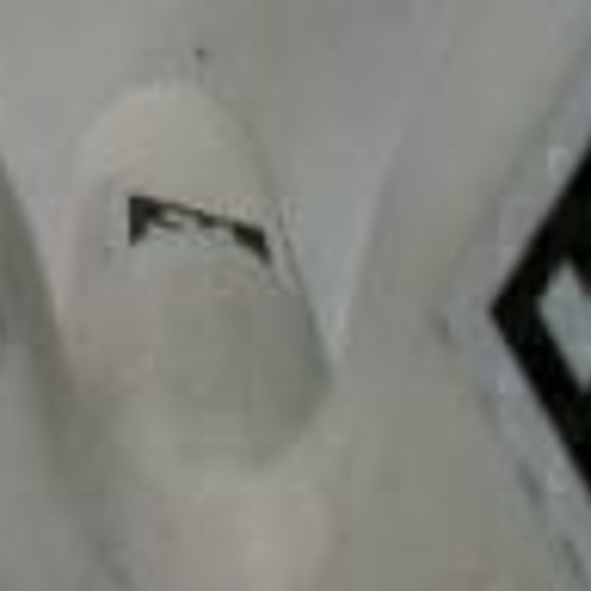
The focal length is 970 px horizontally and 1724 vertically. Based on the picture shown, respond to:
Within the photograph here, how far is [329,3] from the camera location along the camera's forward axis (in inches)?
6.78

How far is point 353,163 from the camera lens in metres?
0.178

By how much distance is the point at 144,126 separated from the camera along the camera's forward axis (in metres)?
0.165

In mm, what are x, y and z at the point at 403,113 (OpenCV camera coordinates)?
(19, -18, 178)

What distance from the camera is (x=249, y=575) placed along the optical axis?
0.215ft

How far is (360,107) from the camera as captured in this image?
17.6cm

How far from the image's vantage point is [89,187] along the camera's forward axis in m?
0.164

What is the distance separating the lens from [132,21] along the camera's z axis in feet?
0.544

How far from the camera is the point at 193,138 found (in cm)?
16.5

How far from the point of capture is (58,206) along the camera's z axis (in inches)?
6.62
